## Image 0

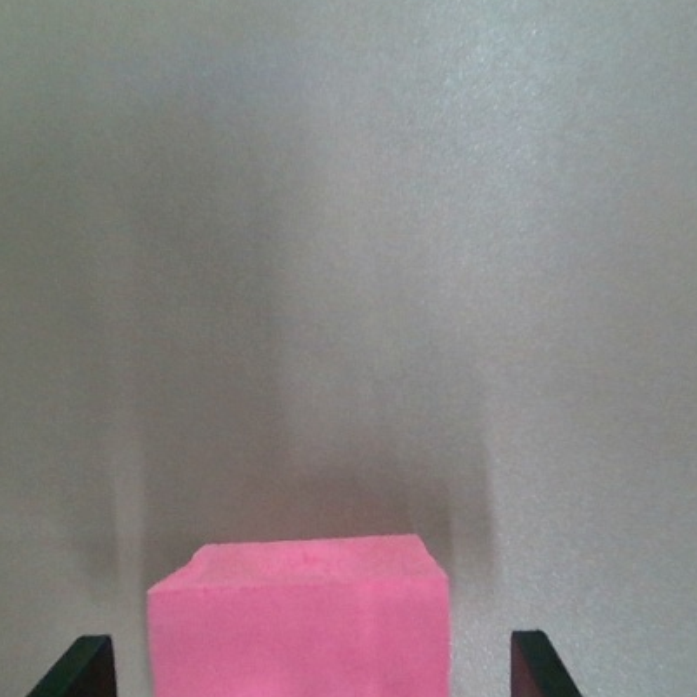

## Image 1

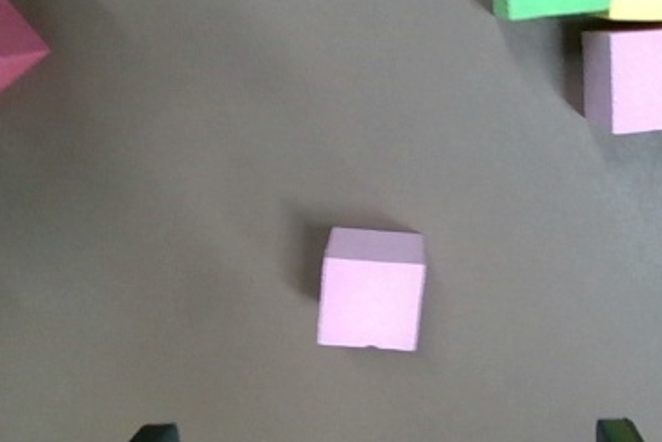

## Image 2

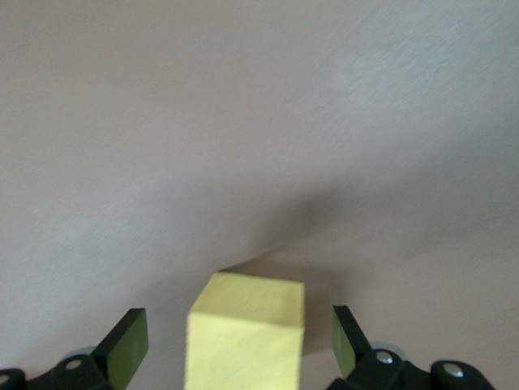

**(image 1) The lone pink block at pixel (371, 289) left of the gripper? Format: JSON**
{"answer": true}

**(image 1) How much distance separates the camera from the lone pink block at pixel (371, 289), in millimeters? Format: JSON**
{"answer_mm": 438}

